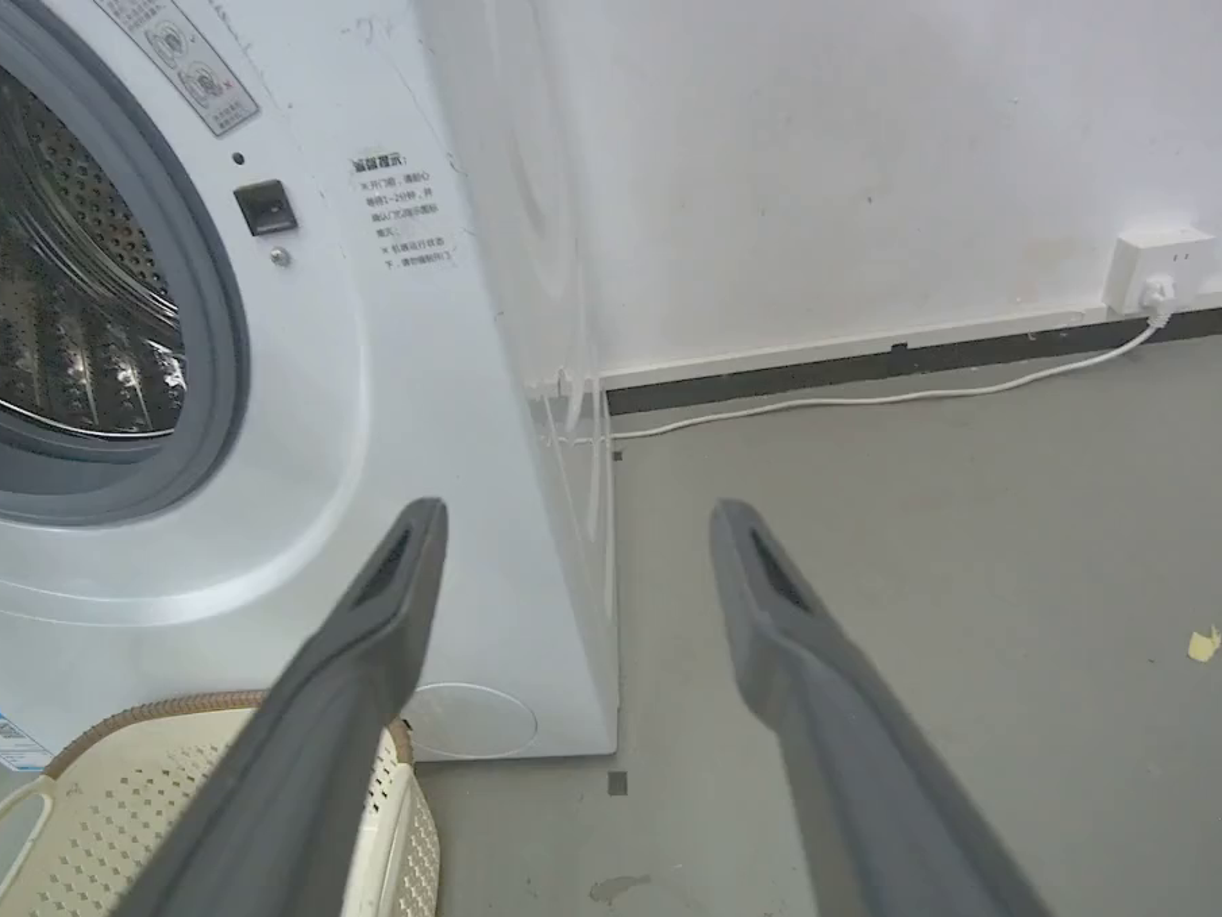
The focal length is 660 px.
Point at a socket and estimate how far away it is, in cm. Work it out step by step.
Position in the image: (1172, 254)
Endpoints: (1110, 274), (1212, 267)
Apparent span = √((1212 − 1110)² + (274 − 267)²) = 102 px
True span ≈ 11.7 cm
Distance from the camera = focal length × true span ÷ apparent span = 660 × 11.7 ÷ 102 = 75.7 cm
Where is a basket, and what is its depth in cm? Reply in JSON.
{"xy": [115, 785], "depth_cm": 51.4}
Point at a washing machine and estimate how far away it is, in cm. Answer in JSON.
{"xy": [218, 200], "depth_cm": 29.8}
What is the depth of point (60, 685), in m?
0.525
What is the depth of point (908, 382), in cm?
87.3
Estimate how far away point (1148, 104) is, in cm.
69.0
